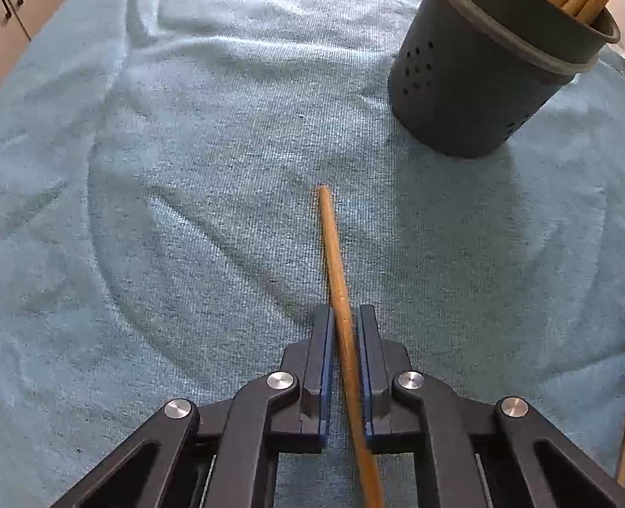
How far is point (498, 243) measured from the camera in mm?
144

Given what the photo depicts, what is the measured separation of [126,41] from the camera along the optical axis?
162 millimetres

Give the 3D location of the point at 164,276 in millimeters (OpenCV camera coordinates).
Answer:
(-62, 10, 129)

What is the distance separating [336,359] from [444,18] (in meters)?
0.136

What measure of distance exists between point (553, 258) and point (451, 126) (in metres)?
0.091

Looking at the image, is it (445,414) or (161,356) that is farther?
(161,356)

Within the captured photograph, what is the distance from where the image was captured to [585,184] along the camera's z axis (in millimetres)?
160

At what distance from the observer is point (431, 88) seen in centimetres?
12.5

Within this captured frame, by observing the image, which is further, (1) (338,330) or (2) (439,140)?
(2) (439,140)

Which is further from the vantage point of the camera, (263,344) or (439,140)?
(439,140)

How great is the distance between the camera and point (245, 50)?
162 mm

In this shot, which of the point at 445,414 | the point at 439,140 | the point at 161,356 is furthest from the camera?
the point at 439,140

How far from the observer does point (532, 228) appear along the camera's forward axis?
0.484 feet

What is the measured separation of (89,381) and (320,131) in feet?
0.520

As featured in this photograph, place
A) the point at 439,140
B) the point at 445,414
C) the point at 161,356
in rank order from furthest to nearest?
the point at 439,140, the point at 161,356, the point at 445,414

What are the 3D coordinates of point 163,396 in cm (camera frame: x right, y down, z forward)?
(-6.1, 5.8, 11.7)

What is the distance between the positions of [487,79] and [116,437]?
0.690 ft

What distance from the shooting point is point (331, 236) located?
13.7 cm

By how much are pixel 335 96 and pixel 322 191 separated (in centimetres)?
5.7

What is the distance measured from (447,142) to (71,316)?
196mm

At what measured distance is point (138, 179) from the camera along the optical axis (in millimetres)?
139

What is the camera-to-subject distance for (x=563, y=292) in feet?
0.458

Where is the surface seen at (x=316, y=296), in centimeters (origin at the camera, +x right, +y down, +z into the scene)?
(0.1, 1.7, 13.2)
